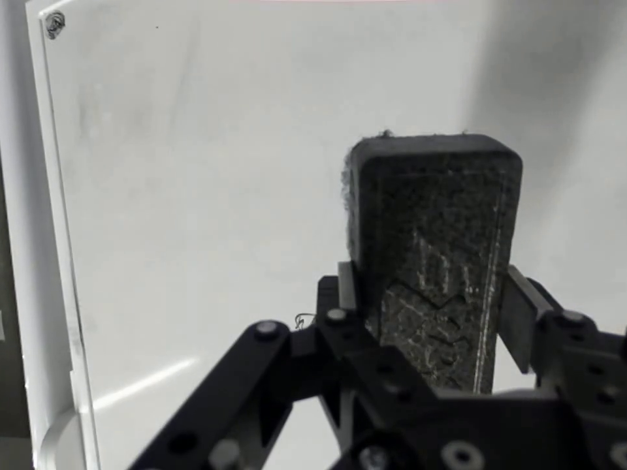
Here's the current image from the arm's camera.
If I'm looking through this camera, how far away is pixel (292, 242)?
I'd say 0.342 m.
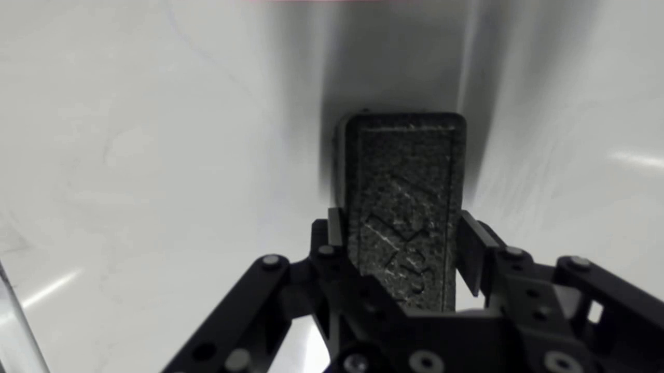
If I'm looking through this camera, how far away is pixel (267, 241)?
I'd say 0.186 m.
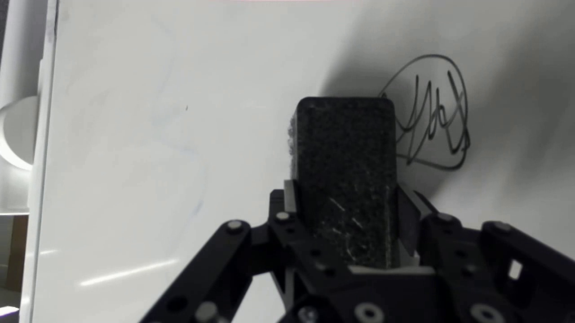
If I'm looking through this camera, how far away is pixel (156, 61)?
I'd say 0.265 m.
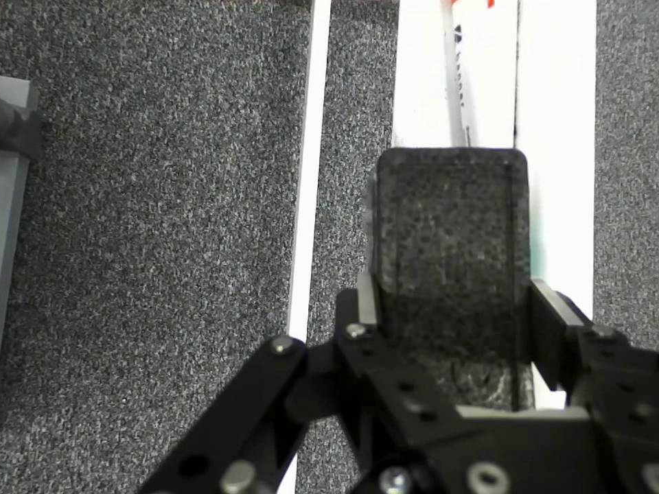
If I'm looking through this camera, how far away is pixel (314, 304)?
I'd say 0.984 m.
